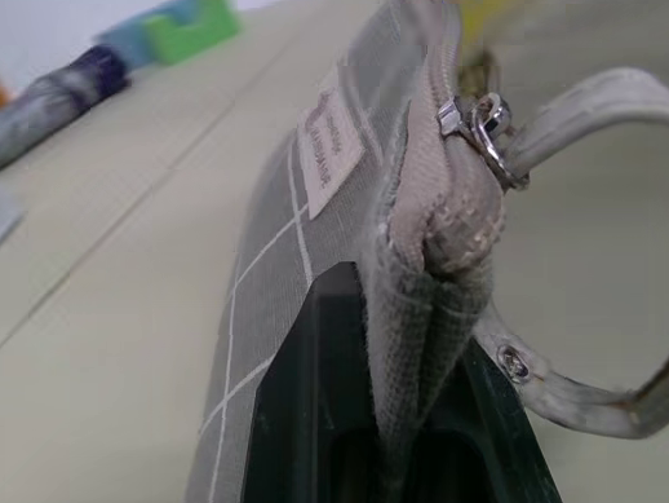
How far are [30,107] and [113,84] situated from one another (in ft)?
0.30

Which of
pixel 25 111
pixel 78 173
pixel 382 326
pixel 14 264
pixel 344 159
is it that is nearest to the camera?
pixel 382 326

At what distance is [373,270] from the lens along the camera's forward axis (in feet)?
0.20

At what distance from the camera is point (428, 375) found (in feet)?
0.20

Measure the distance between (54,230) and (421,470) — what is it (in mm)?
314

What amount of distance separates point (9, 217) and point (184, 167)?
126 millimetres

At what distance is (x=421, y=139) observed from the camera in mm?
69

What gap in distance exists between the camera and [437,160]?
6.5cm

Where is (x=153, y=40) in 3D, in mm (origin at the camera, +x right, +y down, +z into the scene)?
(-204, -238, 559)

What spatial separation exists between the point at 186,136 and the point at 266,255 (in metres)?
0.24

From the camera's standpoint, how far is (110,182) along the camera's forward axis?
34.3 centimetres

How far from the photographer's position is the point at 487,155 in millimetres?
66

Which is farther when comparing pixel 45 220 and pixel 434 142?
pixel 45 220

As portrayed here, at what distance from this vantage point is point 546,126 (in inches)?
2.67

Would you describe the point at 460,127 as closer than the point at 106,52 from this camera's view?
Yes

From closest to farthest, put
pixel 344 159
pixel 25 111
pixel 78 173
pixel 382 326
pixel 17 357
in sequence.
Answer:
pixel 382 326, pixel 344 159, pixel 17 357, pixel 78 173, pixel 25 111

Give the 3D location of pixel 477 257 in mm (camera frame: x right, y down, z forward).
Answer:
(16, 1, 58)

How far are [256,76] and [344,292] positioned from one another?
394 mm

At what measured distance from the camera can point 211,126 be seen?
1.206 ft

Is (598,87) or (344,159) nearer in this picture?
(598,87)

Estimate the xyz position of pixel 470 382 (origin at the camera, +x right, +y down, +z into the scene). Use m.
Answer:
(0.017, 0.017, 0.066)

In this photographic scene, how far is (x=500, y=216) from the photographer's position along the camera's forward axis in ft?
0.19
